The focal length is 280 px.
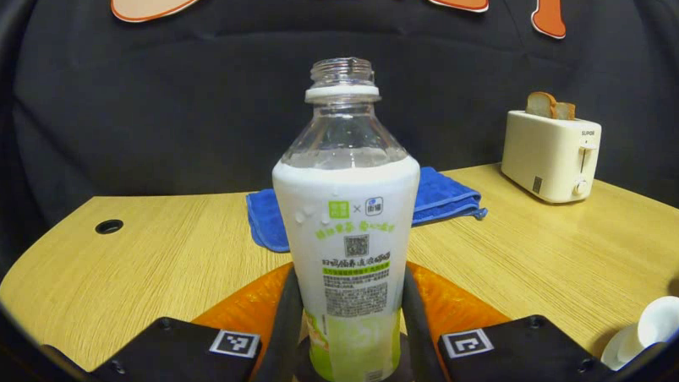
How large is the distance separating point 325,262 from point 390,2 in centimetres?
45.2

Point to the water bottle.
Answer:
[349,231]

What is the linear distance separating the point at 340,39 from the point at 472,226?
14.91 inches

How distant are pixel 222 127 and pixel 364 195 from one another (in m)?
0.396

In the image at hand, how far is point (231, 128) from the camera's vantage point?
41.0cm

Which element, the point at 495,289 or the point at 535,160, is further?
the point at 535,160

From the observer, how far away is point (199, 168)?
0.437 m

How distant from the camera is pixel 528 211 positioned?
364 mm

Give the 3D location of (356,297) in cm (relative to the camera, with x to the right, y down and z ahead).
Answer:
(0.6, 4.9, 10.2)

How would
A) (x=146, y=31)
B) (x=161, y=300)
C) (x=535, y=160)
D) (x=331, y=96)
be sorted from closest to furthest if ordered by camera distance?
1. (x=331, y=96)
2. (x=161, y=300)
3. (x=146, y=31)
4. (x=535, y=160)

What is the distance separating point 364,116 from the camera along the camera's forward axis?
0.311ft

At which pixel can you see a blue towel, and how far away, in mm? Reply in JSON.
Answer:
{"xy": [438, 197], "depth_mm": 377}

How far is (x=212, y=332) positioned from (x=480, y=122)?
0.599m

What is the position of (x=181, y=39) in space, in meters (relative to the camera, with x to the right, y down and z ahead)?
(-0.259, -0.259, 0.311)

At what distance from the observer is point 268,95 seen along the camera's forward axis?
392 millimetres

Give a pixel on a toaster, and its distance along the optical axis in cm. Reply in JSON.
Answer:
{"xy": [552, 155], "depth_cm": 34.5}

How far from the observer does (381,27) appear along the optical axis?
0.358m

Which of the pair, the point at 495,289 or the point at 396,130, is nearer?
the point at 495,289

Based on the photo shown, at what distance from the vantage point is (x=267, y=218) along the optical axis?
0.362 metres

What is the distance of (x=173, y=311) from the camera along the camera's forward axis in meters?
0.206
